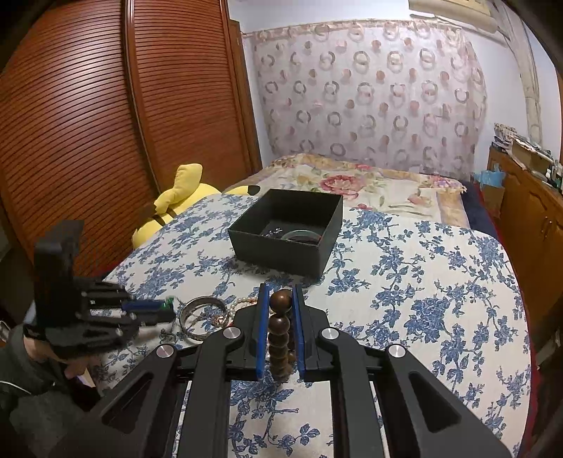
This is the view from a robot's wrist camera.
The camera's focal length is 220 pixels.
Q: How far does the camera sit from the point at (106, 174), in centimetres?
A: 64.9 cm, roughly.
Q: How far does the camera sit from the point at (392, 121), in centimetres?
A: 158.4 cm, roughly.
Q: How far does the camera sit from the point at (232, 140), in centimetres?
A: 125.3 cm, roughly.
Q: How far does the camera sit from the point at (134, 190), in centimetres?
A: 79.8 cm, roughly.
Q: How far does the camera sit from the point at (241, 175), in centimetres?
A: 141.5 cm, roughly.
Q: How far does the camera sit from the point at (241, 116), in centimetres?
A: 125.7 cm, roughly.
